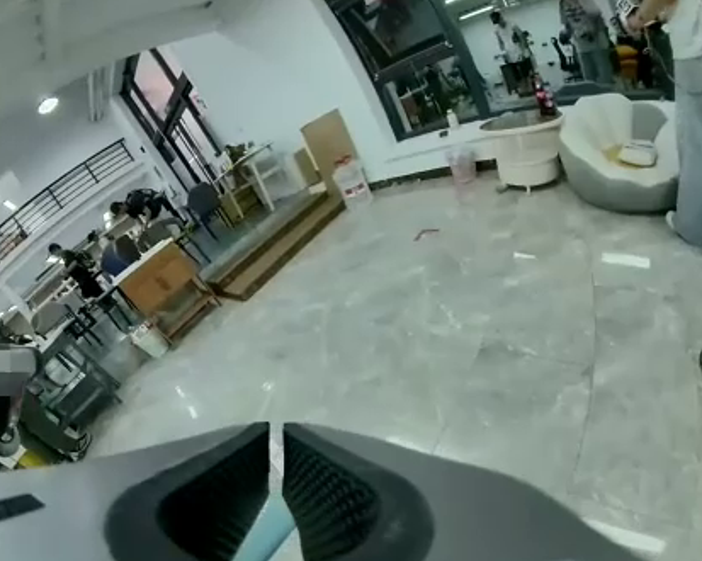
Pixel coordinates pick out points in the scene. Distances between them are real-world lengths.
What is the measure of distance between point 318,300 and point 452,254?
32.04 inches

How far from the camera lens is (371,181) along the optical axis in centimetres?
282.9

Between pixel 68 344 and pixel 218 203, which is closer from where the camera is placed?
pixel 68 344

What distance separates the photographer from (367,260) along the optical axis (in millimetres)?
1735

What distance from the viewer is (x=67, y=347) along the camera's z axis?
118.1cm

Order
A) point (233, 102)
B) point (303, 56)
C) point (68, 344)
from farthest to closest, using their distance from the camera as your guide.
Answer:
point (233, 102) > point (303, 56) > point (68, 344)

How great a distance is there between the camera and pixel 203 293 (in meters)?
2.119

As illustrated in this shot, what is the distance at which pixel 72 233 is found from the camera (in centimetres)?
398.0

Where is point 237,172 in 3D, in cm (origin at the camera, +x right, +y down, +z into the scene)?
(-150.9, -154.5, 321.8)

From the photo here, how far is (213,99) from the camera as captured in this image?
296.4 cm

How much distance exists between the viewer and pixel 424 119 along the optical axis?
8.063 ft

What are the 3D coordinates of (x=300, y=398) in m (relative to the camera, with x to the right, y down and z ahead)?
(-0.199, 0.503, 1.018)

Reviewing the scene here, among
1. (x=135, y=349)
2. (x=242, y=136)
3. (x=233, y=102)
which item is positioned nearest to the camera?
(x=135, y=349)

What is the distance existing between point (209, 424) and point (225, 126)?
3.973 metres

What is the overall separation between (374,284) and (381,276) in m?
0.076

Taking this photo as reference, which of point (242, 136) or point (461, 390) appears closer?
point (461, 390)

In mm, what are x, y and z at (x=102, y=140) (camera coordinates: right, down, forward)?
(-6042, -3890, 4228)

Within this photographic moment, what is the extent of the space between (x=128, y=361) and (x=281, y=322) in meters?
1.582

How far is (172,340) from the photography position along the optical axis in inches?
72.93

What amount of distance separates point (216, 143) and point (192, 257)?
2.662m

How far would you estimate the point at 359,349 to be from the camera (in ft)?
3.755

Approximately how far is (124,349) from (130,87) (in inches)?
247.23
